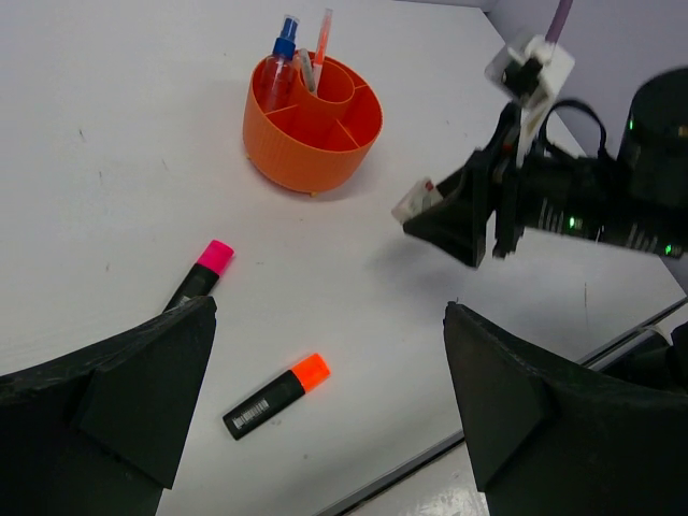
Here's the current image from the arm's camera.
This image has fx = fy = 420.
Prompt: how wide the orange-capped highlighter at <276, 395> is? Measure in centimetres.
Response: Probably around 2.6 centimetres.

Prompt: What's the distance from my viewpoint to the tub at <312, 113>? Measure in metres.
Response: Somewhere near 0.432 metres.

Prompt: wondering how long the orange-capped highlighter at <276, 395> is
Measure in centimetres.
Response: It measures roughly 10.5 centimetres.

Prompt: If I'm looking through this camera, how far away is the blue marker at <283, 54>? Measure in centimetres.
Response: 44.7 centimetres, roughly.

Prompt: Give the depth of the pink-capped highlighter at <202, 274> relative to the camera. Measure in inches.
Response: About 15.8 inches.

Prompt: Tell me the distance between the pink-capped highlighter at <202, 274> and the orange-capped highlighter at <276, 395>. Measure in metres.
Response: Approximately 0.133 metres.

